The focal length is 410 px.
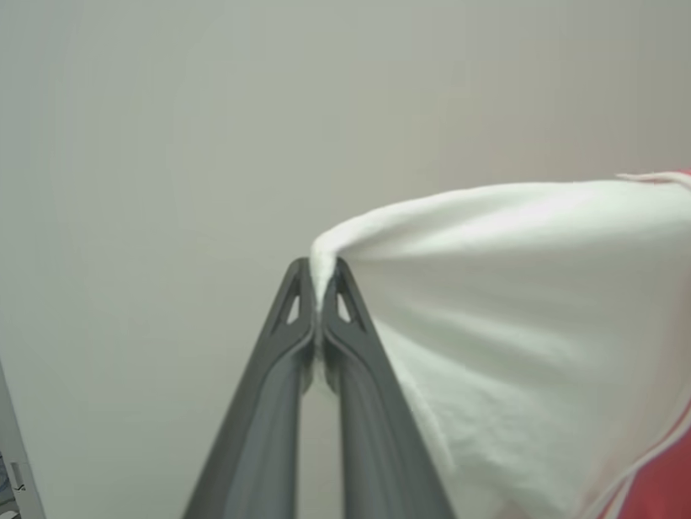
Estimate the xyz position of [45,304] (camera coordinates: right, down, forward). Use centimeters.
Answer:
(-24.8, 3.8, 31.6)

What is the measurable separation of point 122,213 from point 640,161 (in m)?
0.381

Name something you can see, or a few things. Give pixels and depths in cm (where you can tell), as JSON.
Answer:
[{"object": "garment", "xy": [565, 307]}, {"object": "panel", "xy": [144, 164], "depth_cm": 28.6}]

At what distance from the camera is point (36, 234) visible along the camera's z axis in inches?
11.77

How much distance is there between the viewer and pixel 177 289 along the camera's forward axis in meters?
0.316

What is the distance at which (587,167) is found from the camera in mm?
305

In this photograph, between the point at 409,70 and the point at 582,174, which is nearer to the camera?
the point at 409,70

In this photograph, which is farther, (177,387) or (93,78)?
(177,387)

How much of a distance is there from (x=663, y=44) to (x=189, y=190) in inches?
13.53

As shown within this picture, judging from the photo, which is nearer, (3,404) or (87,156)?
(87,156)

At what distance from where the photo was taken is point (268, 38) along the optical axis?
26.5cm

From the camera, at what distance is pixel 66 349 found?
327mm

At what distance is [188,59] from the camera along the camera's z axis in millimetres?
264

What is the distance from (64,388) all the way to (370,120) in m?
0.342

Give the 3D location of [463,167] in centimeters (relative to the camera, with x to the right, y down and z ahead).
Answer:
(8.3, -6.6, 29.9)

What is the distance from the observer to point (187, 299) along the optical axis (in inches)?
12.53

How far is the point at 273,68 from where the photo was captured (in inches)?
10.67

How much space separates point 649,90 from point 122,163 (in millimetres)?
375
